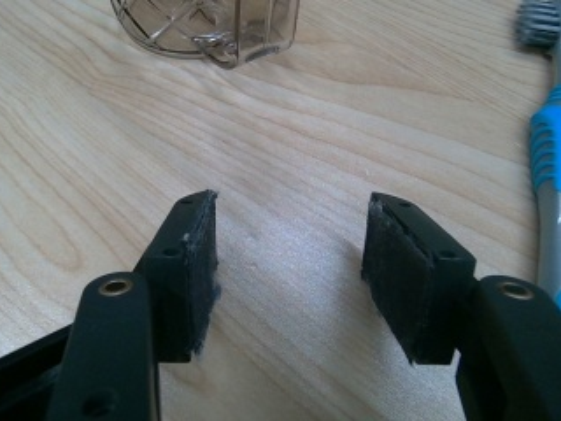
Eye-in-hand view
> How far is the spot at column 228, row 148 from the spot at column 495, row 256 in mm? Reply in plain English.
Close to 89 millimeters.
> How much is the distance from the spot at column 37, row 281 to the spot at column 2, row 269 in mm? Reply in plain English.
I'd say 12 millimeters.
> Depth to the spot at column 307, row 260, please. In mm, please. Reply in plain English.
Close to 111 millimeters.
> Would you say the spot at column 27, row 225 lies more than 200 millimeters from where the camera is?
No
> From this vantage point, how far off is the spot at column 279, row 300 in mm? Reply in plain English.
That's 104 millimeters.
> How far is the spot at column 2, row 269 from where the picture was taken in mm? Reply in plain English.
Roughly 104 millimeters.
